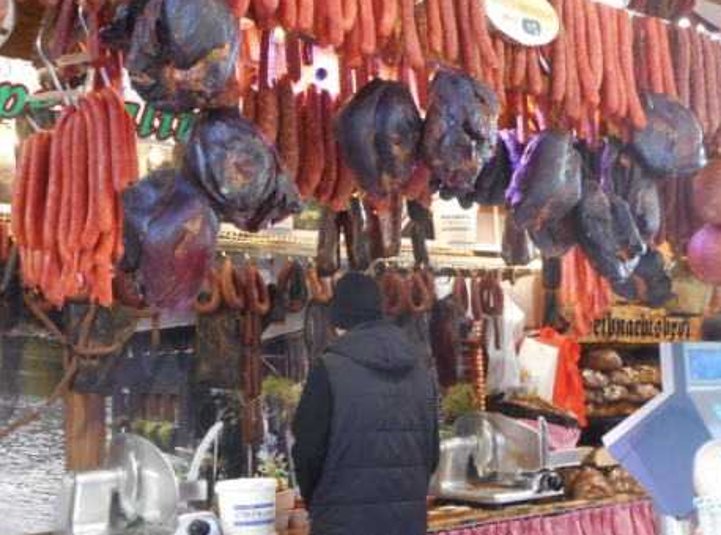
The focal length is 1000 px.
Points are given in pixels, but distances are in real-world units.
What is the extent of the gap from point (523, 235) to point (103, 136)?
2.27m

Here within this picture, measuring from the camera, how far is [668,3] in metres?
3.72

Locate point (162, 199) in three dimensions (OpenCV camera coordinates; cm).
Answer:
(-49, -17, 249)

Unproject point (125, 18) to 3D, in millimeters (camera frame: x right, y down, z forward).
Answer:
(-556, -591, 2398)

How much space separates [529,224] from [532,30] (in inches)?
23.5

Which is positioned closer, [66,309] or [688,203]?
[688,203]

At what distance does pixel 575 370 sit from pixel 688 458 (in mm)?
4529

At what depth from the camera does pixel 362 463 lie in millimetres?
4313

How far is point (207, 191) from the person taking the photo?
2.46 metres

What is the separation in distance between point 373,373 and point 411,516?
2.15 feet

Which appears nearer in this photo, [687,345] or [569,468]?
[687,345]

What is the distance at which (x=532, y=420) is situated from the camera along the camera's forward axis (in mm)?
6775

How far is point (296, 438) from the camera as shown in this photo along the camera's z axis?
14.5 feet

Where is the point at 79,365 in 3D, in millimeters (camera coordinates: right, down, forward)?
(-1588, 558, 5727)

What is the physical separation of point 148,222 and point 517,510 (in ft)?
12.6

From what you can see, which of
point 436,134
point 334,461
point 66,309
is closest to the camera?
point 436,134

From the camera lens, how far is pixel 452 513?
5.58 m

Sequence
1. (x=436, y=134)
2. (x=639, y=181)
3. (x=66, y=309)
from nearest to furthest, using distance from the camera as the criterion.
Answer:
1. (x=436, y=134)
2. (x=639, y=181)
3. (x=66, y=309)

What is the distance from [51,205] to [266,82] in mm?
734

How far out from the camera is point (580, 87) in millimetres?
3111

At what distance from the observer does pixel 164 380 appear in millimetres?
6329

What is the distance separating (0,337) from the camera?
571 centimetres
